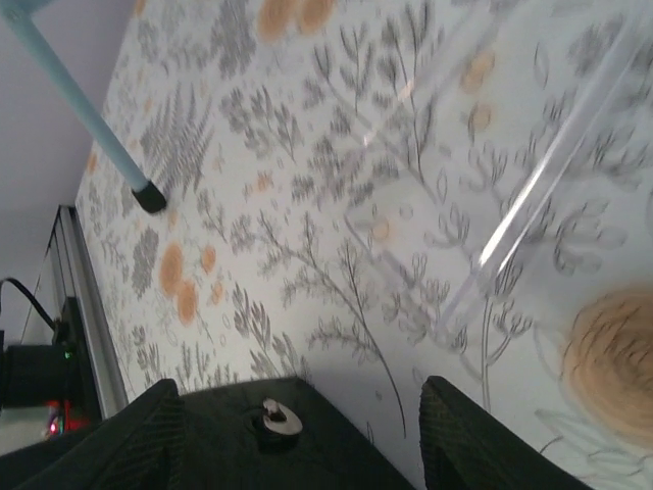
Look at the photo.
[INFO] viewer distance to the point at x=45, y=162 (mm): 598
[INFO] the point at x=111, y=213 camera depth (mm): 458
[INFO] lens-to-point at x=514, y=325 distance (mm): 137
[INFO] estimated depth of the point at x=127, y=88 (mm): 488
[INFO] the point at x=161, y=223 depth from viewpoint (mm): 352
